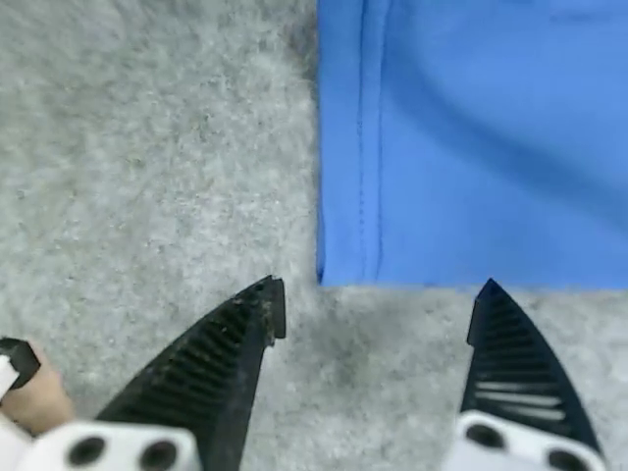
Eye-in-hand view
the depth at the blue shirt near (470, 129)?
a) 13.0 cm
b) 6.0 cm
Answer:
a)
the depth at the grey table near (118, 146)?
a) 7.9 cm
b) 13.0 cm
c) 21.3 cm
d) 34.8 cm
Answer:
b)
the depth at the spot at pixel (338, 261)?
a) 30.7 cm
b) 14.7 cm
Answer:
b)
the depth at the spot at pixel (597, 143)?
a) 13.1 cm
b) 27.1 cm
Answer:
a)
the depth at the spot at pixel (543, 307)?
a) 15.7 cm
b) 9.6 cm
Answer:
a)
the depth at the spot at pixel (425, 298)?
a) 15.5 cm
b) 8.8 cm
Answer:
a)
